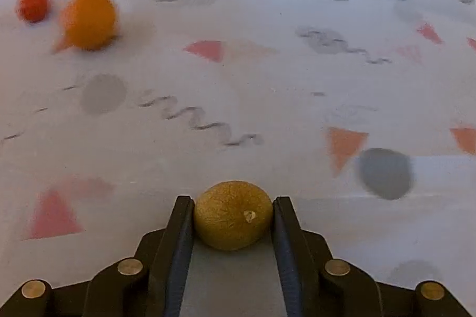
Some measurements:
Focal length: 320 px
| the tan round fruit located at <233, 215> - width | 2.8 cm. |
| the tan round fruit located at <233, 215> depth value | 10.7 cm. |
